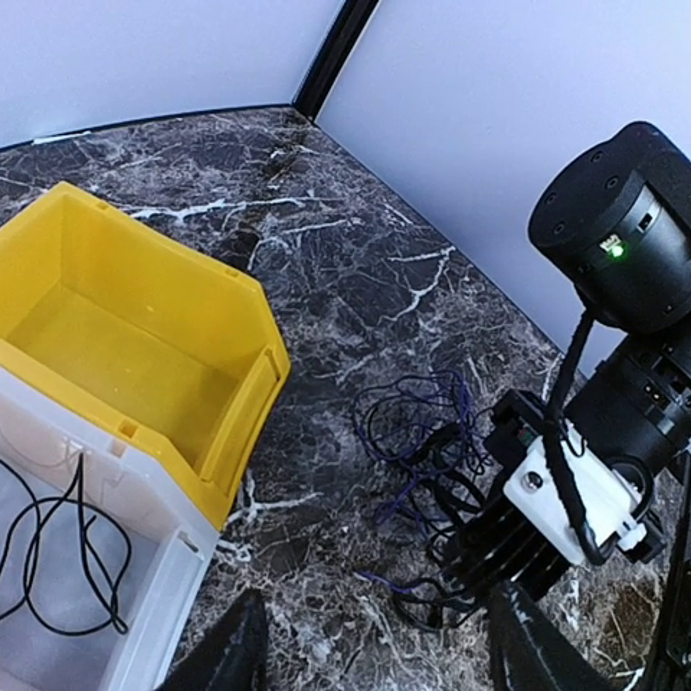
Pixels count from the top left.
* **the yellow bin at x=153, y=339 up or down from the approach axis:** down
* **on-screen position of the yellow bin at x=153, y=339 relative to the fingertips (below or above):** above
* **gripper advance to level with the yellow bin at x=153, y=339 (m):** 0.214
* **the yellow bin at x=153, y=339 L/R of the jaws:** left
